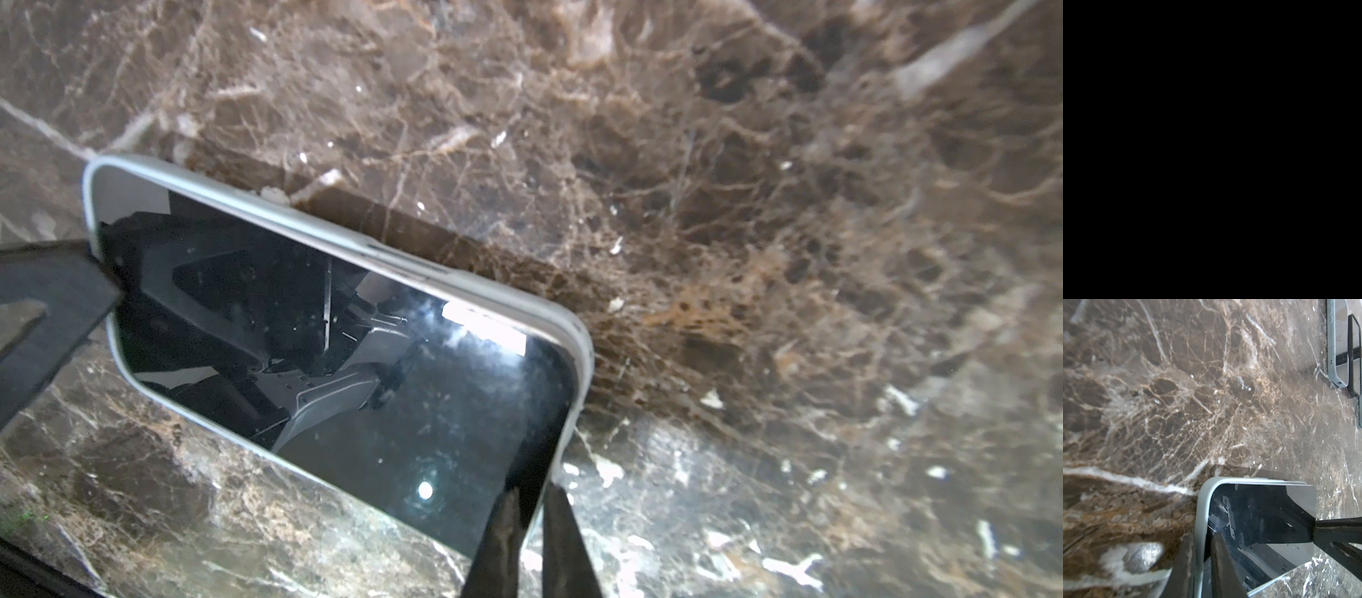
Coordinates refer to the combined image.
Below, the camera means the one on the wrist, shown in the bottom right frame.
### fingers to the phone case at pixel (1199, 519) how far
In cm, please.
1.3 cm

